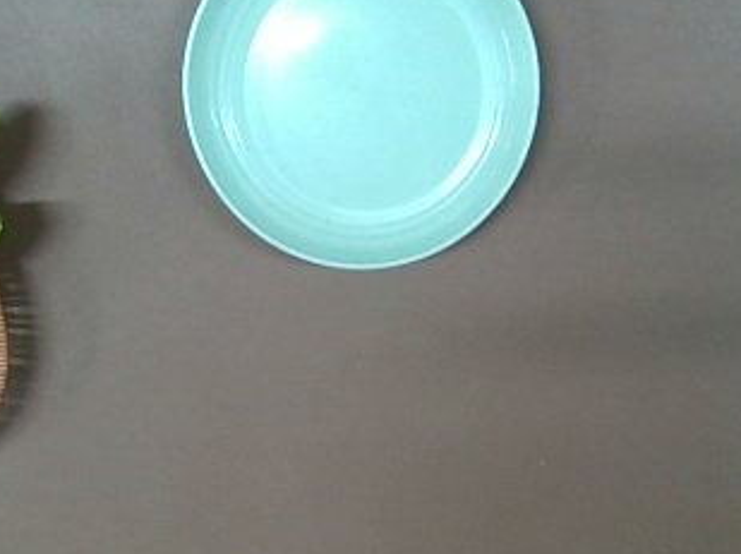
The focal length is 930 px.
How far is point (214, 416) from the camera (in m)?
0.605
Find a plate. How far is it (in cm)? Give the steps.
Location: (363, 85)
Opposite edges: (183, 85), (540, 85)
Size in pixels = 540 - 183 = 357 px
Physical size ≈ 20.0 cm
Distance from the camera = focal length × physical size / size in pixels = 930 × 20.0 / 357 = 52.1 cm
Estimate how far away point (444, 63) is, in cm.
53.0
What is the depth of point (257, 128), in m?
0.541
